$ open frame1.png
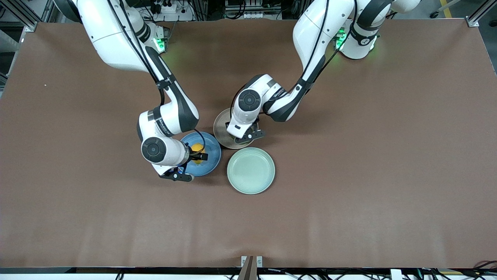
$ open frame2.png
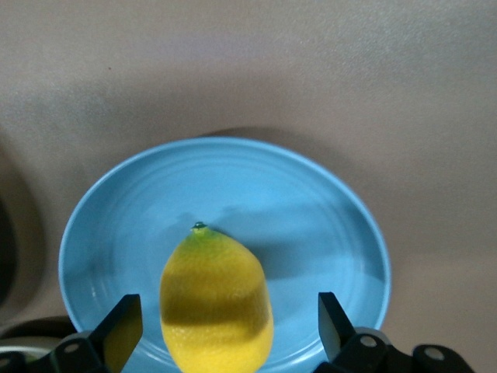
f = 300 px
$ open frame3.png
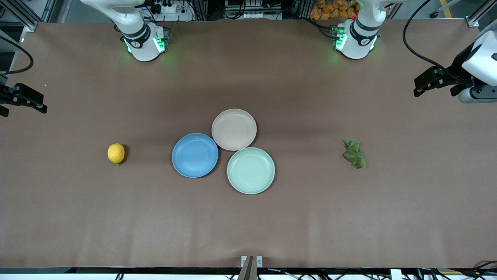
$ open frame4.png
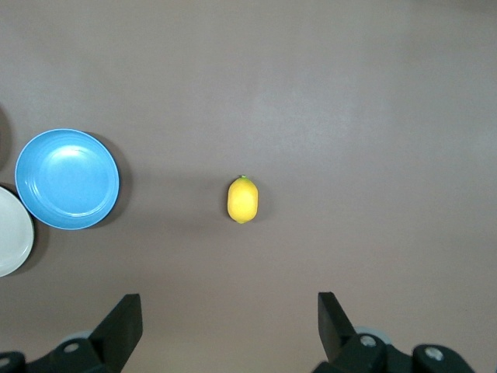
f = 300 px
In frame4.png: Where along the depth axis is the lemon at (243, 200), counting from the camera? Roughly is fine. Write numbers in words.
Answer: fifty-six centimetres
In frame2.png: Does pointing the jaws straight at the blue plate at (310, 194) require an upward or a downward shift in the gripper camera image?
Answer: up
